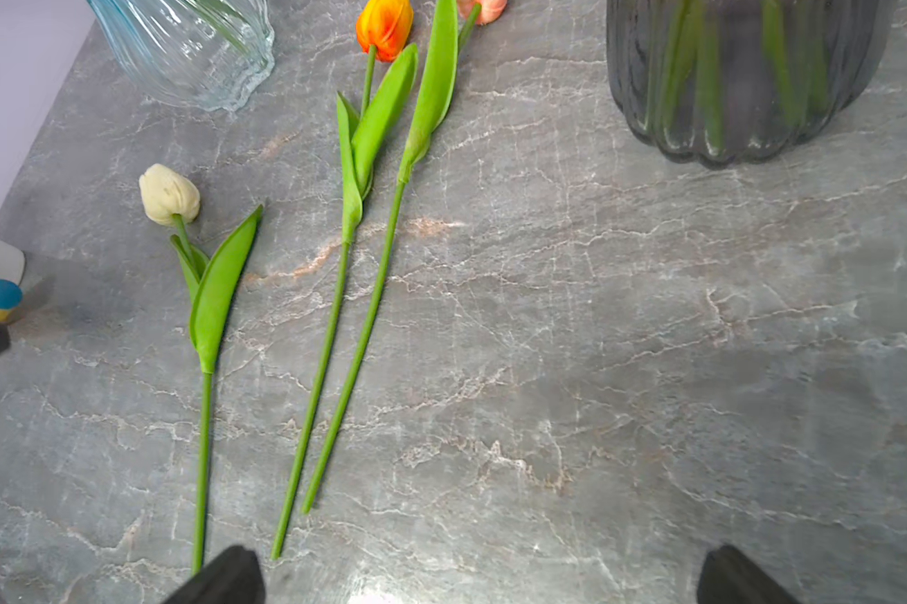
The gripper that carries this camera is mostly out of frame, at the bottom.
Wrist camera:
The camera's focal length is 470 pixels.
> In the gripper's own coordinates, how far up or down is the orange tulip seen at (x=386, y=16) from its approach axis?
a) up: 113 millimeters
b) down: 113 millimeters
a
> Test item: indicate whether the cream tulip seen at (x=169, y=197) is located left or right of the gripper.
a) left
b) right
a
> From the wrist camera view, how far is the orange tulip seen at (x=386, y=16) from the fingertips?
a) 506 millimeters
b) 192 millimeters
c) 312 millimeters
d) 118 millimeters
c
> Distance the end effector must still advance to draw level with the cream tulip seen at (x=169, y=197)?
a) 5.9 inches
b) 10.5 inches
b
